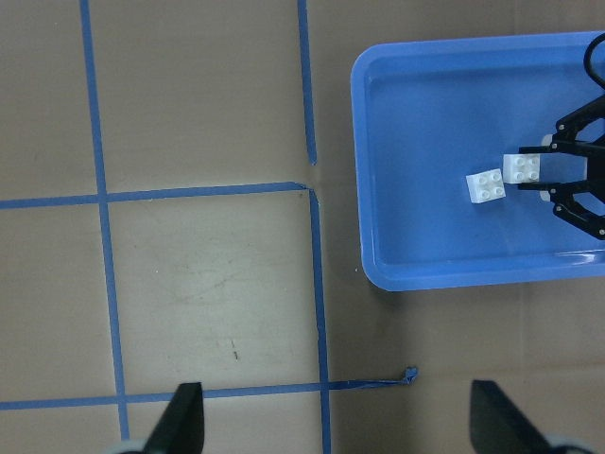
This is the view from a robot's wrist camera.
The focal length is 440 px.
Less than 900 millimetres from the camera: is that where the point at (466, 234) is?
yes
What's the depth of the point at (573, 139) in this frame? A rough figure will do. Spell it out.
four hundred forty-four millimetres
how far apart the point at (466, 234) and the point at (543, 362)
A rough figure will do. Spell it out.
one hundred eighty-four millimetres
What's the distance from my viewpoint to the point at (312, 50)? A rough figure will do. Spell it out.
four hundred ninety-one millimetres
What's the camera's distance to the point at (543, 362)? A rough figure will do. Spell it out.
five hundred twenty-five millimetres
Distance of the point at (312, 50) relative to the point at (573, 139)? A rough figure will do. Spell it out.
two hundred ninety-one millimetres
Checking: how far is the point at (345, 81) from the point at (384, 14)? A rough figure will do. Spell it out.
eighty-five millimetres
